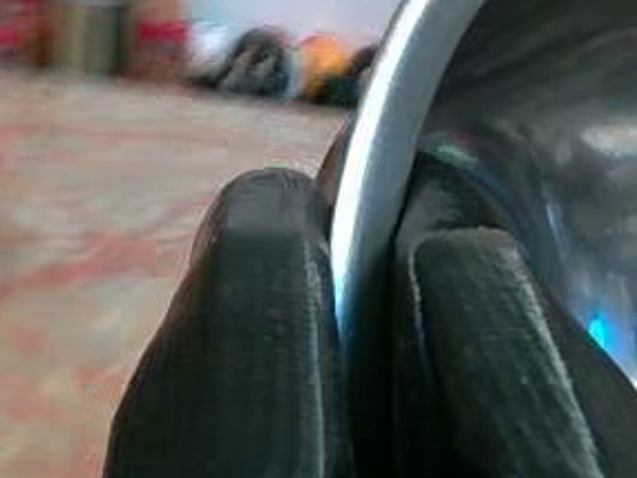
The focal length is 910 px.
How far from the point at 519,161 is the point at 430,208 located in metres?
0.085

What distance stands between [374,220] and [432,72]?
0.018 meters

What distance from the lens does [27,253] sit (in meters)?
0.590

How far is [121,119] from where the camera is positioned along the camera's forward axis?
885mm

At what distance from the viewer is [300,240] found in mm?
74

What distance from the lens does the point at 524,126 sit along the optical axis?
16.0 centimetres

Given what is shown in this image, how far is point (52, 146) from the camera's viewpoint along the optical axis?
796mm

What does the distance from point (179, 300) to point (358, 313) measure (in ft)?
0.053

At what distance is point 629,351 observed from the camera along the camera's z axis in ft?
0.581

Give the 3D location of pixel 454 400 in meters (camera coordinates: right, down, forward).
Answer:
(0.009, 0.011, 0.065)

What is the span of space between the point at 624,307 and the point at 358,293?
112 millimetres

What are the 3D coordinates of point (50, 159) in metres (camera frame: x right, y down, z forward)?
(-0.231, -0.068, 0.766)

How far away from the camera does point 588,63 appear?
154 millimetres

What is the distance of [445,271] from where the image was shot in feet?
0.239

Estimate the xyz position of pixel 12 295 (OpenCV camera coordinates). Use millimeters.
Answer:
(-184, 34, 540)

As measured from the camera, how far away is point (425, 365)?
69mm
